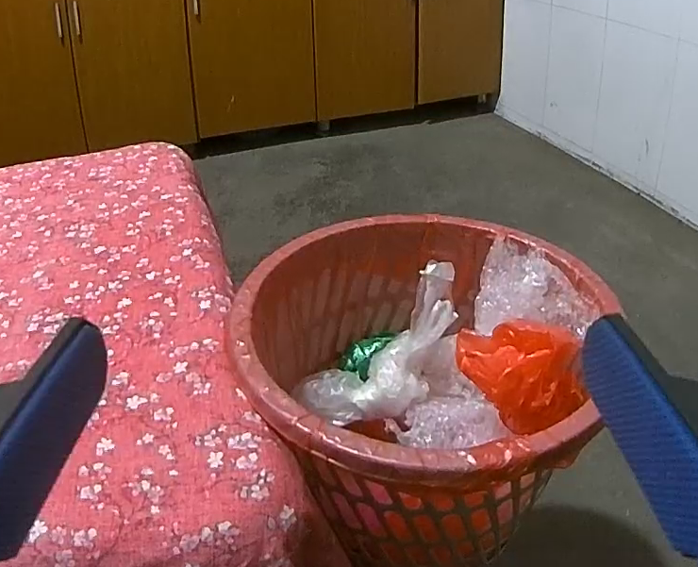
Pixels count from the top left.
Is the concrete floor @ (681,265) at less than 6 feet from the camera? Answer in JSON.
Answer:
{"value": true}
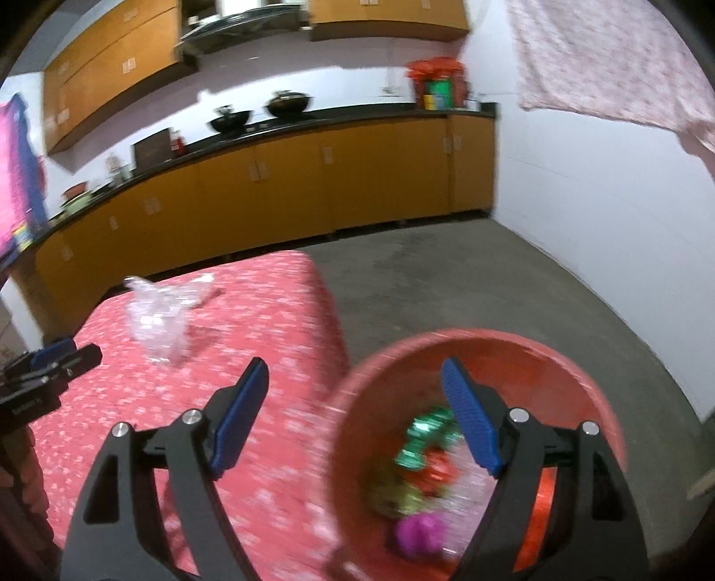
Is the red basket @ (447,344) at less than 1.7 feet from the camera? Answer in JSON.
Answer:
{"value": true}
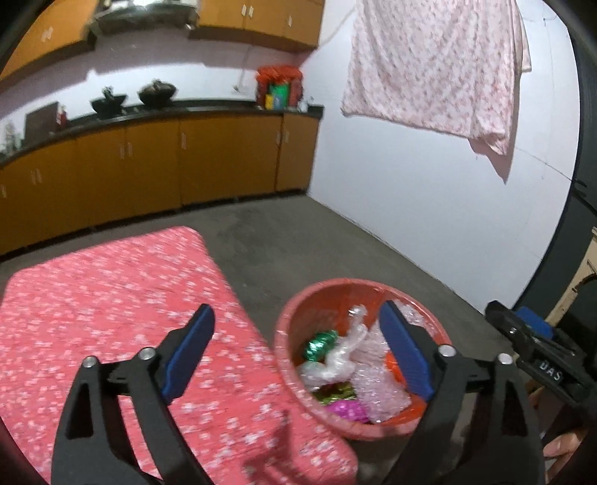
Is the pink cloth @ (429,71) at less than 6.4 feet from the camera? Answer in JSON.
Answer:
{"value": true}
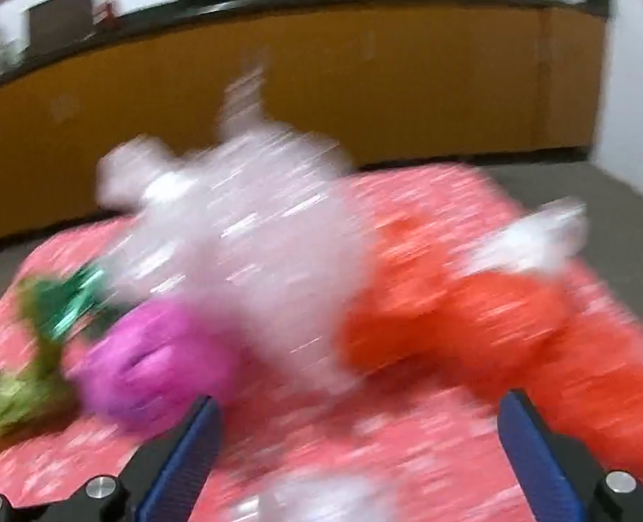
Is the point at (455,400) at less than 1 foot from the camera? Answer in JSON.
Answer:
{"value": true}
